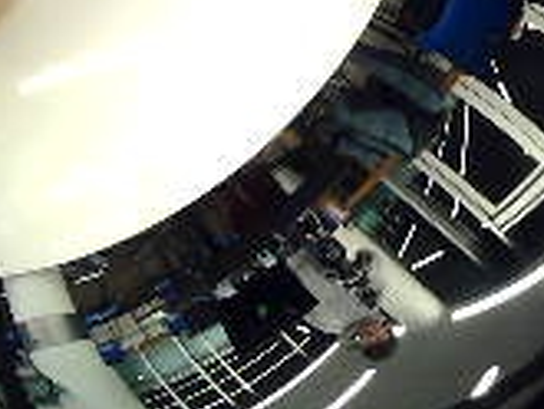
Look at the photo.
Q: From where this photo was taken, how far away is the surface at (440,47)?
A: 1.05 meters
Q: Check whether the surface at (166,225) lies at a greater depth than the surface at (417,126). Yes or no?
A: Yes
Q: Please compute the straight-line distance between the surface at (440,47) and the surface at (37,199).
A: 1.62 meters
Q: The surface at (410,130) is further than the surface at (37,199) by how much?
A: 1.11 meters
Q: From where this photo was taken, how far away is the surface at (123,285)?
A: 3.45 meters
Q: The surface at (110,275) closer than 2 meters to the lens? Yes or no?
A: No
Q: If I drew a straight line from the surface at (123,285) to the surface at (417,126), how long would it be?
A: 3.93 meters
